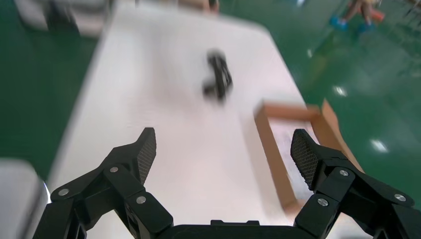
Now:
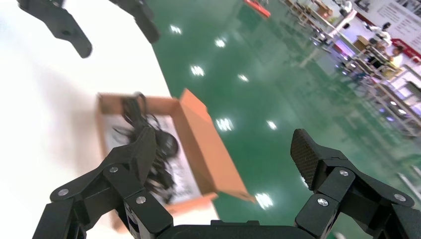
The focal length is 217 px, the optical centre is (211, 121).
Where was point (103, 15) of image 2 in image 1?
[240, 34]
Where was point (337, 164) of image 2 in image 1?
on the gripper
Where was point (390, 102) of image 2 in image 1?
out of view
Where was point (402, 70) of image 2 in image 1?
out of view
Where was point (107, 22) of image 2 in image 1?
[244, 39]
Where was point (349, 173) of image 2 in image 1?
on the gripper
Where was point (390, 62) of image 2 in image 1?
out of view
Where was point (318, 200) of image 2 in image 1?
on the gripper
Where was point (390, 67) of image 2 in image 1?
out of view
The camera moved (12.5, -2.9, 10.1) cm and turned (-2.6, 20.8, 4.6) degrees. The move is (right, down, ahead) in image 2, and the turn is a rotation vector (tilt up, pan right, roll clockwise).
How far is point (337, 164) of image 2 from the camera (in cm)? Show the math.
In image 1: it moves with the camera, so can't triangulate
Depth ≈ 10.9 cm
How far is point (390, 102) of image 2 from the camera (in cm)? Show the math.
In image 1: out of view, so can't triangulate
Depth ≈ 389.5 cm
